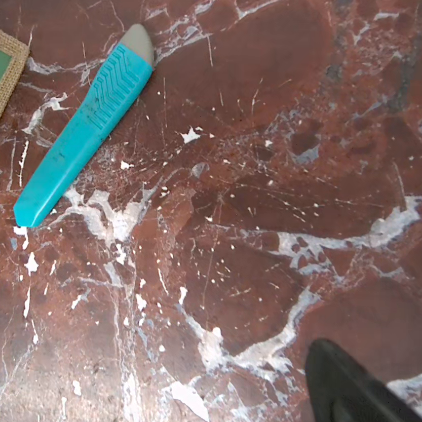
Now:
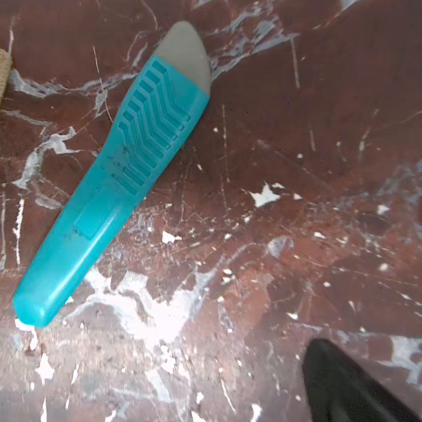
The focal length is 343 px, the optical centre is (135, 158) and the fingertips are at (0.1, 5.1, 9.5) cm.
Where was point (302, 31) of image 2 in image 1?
[214, 31]
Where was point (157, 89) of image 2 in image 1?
[118, 62]
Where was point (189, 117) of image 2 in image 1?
[138, 80]
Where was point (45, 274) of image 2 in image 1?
[38, 187]
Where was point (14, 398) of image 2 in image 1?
[7, 287]
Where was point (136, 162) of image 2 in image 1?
[102, 108]
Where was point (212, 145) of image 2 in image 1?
[156, 102]
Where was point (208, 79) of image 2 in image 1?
[153, 58]
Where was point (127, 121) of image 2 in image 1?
[98, 82]
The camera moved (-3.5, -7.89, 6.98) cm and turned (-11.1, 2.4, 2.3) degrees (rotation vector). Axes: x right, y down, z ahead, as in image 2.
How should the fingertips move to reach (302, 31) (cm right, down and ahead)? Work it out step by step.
In image 1: (214, 31)
Lens distortion: small
With the camera's turn undone = (214, 31) rotated by (11.1, -2.4, -2.3) degrees = (199, -53)
Disparity in x = 199 - 302 = -103 px
Pixels from centre = 199 - 135 = 64 px
Depth = (focal length * move right - pixels from centre * move ahead) / disparity = (343 * (-3.5) - 64 * 6.98) / (-103) = (-1200.5 - 446.72) / (-103) = -1647.22 / (-103) = 16.0 cm
Right of the camera ≈ 7.8 cm
Down from the camera ≈ -5.6 cm
Offset = (right, down, depth) - fingertips = (7.8, -5.6, 16.0) - (0.1, 5.1, 9.5) = (7.7, -10.7, 6.5) cm
If I closed now, would that point be between the fingertips? no
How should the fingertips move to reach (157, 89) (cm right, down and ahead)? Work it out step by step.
In image 1: (118, 62)
Lens distortion: small
With the camera's turn undone = (118, 62) rotated by (11.1, -2.4, -2.3) degrees = (96, -14)
Disparity in y = -14 - 89 = -103 px
Pixels from centre = -14 - 158 = -172 px
Depth = (focal length * move down - pixels from centre * move ahead) / disparity = (343 * (-7.89) - (-172) * 6.98) / (-103) = (-2706.27 - (-1200.56)) / (-103) = -1505.71 / (-103) = 14.6 cm
Right of the camera ≈ 1.0 cm
Down from the camera ≈ -2.8 cm
Offset = (right, down, depth) - fingertips = (1.0, -2.8, 14.6) - (0.1, 5.1, 9.5) = (0.9, -7.9, 5.1) cm
If I closed now, would that point be between the fingertips? no
